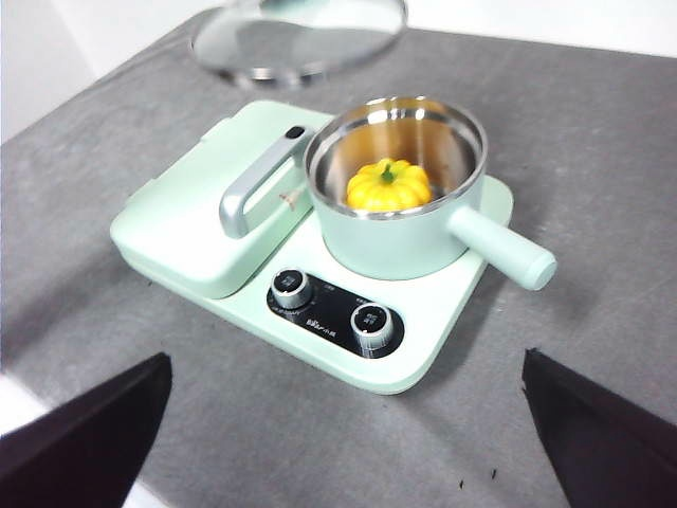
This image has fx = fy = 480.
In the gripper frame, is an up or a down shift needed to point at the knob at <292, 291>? You'd move down.
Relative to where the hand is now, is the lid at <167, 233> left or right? Left, judging by the image.
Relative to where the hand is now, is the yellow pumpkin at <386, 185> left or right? Right, judging by the image.
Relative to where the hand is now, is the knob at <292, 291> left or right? Left, judging by the image.
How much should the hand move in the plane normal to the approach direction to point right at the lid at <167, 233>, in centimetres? It's 17.3 cm left and 7.8 cm down in the gripper's frame.
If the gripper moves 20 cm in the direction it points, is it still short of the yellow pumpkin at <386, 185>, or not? Yes
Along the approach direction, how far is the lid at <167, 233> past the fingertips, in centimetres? Looks like 33.3 cm.
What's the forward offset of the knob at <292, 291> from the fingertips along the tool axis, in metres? Still 0.266 m.
